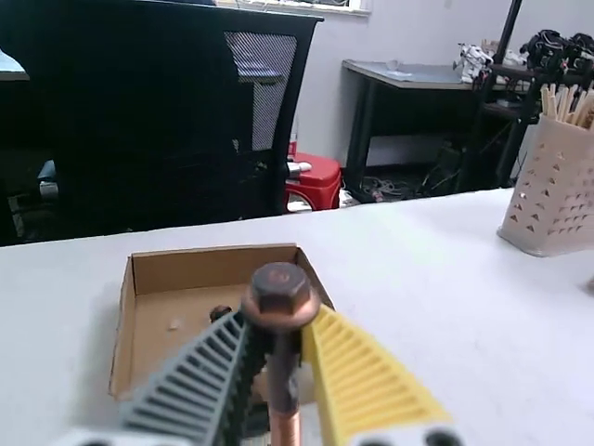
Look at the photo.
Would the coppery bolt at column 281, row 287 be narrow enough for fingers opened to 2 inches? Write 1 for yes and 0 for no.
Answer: 1
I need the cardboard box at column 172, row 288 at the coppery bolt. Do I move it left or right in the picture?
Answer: right
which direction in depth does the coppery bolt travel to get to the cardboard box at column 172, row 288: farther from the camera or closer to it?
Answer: farther
